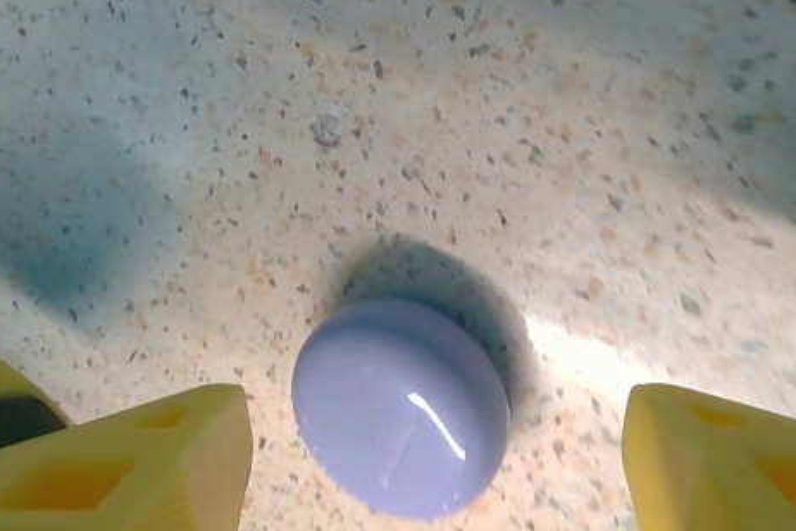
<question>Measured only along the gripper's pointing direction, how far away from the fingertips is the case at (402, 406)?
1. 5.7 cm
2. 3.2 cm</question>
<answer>2</answer>
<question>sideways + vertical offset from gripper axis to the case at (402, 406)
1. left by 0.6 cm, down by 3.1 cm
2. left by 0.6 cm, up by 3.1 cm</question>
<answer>1</answer>
